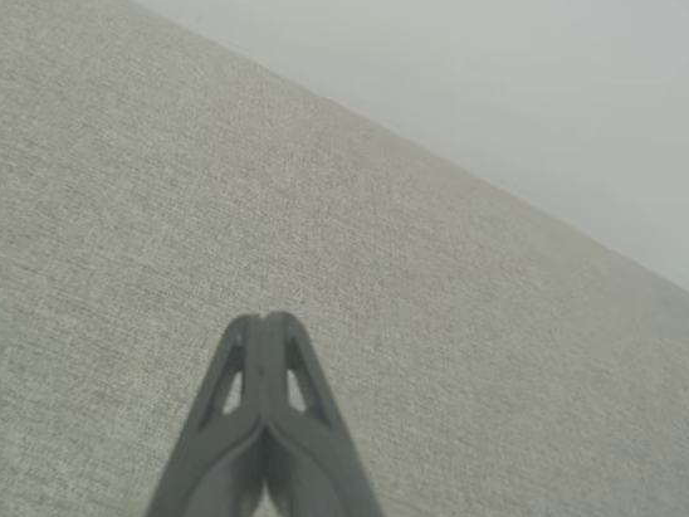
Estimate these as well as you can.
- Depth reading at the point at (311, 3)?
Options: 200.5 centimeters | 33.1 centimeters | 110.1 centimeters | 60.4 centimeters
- 60.4 centimeters
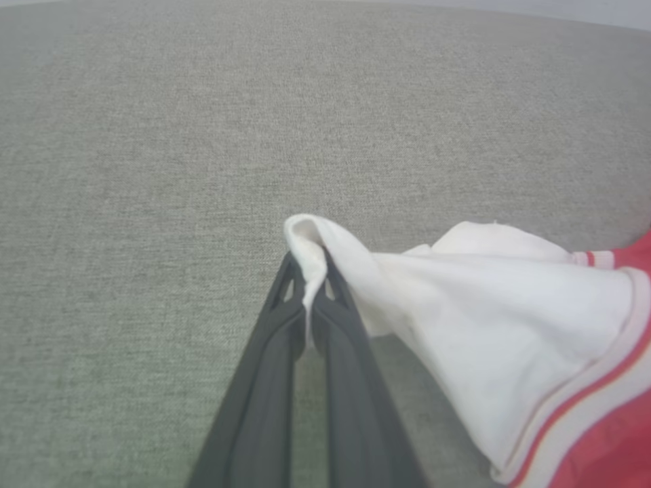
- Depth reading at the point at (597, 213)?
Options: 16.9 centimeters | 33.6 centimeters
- 16.9 centimeters
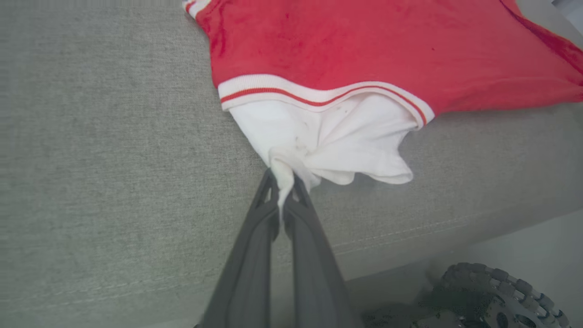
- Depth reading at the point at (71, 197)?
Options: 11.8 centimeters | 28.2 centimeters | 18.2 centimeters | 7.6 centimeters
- 11.8 centimeters
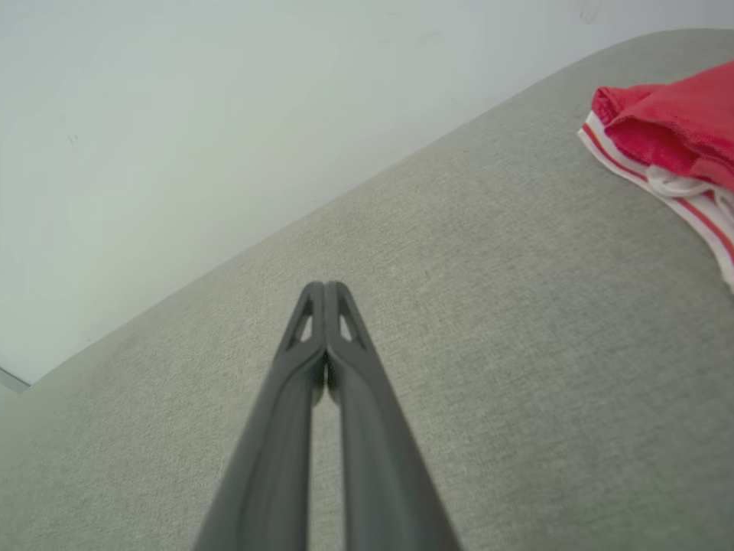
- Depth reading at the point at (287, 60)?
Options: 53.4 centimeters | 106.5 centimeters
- 53.4 centimeters
